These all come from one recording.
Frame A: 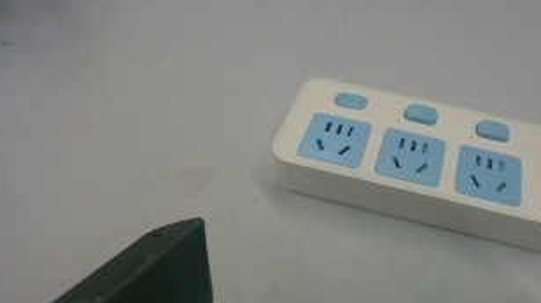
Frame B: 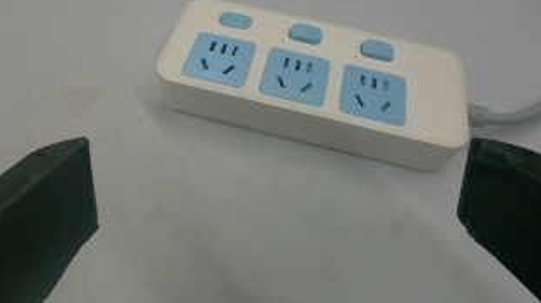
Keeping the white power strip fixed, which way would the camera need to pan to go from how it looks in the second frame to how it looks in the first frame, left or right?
left
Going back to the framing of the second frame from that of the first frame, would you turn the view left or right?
right
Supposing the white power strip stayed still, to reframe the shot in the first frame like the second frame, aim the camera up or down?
down
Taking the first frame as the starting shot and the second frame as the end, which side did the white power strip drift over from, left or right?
right
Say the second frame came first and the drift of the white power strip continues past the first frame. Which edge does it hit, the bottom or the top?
the bottom
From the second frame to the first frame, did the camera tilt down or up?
up
